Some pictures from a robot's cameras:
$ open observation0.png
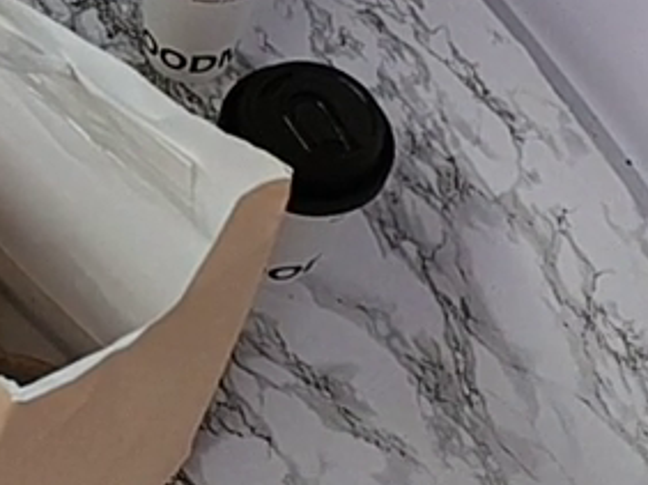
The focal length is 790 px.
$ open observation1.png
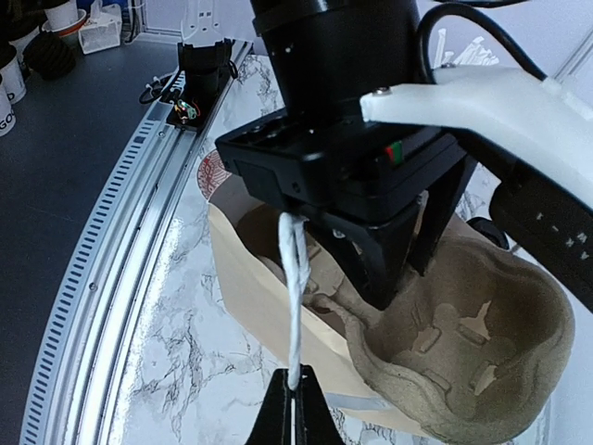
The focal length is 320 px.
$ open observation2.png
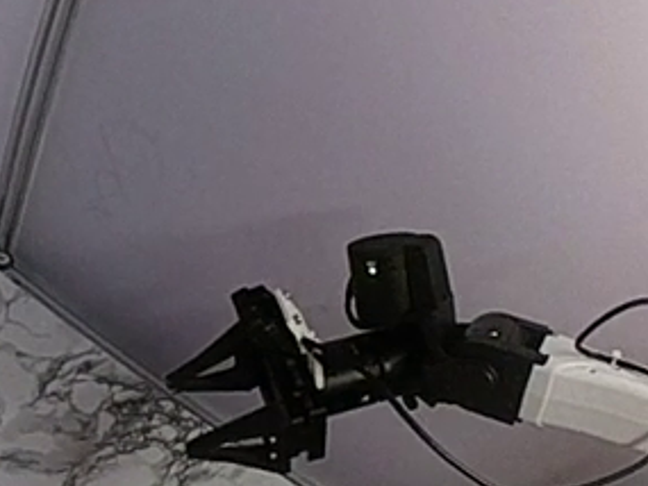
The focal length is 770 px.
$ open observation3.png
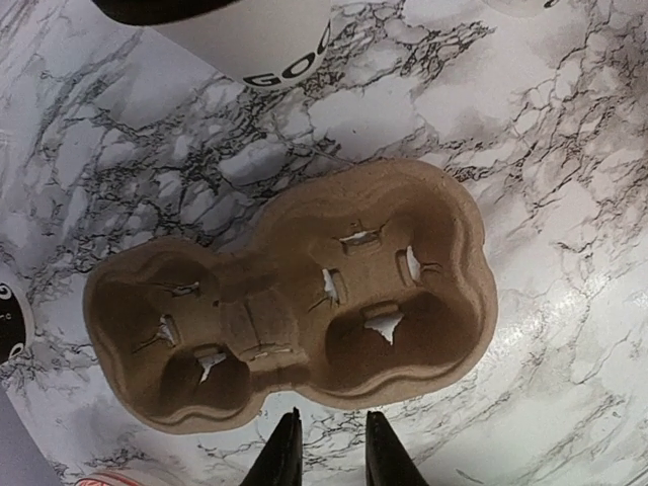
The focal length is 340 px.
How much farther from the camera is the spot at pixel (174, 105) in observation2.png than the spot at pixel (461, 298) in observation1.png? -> 0.698 metres
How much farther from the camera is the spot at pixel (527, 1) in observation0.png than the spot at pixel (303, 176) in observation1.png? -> 0.583 metres
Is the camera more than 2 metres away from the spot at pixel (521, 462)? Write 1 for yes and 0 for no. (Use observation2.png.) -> 0
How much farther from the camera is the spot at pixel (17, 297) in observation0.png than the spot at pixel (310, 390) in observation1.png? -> 0.314 metres
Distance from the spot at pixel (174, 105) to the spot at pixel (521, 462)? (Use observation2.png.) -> roughly 0.567 metres
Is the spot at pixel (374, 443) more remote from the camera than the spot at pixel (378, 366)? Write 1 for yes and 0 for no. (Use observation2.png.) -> 1
